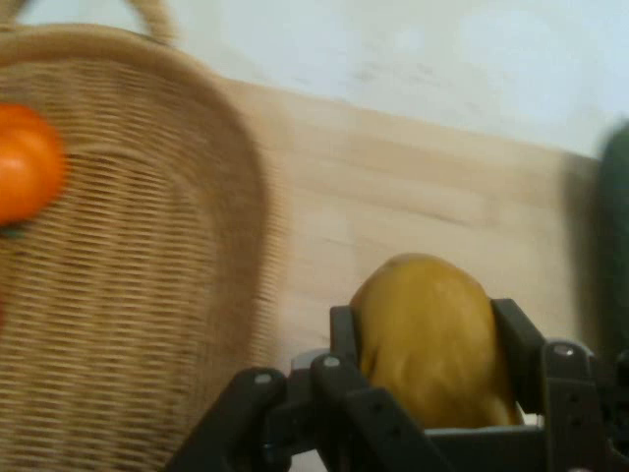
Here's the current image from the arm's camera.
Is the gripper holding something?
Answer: Yes, it has something between its fingers.
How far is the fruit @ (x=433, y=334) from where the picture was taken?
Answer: 164 millimetres
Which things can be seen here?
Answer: A wicker basket, a round orange-red item inside it, a yellow-brown rounded item, black gripper fingers, a dark green object and a light wooden surface are in view.
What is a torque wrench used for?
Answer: It is used to tighten bolts or nuts to a set amount of turning force.
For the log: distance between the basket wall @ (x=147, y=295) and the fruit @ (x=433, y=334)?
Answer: 240 millimetres
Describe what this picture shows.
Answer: A black gripper holds a yellow-brown, rounded item over a pale wooden surface, next to a woven basket with a bright orange-red item in it and a dark green object at the far side.
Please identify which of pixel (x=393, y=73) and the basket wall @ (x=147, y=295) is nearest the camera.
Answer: The basket wall @ (x=147, y=295)
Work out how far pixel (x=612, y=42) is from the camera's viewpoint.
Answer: 429 millimetres
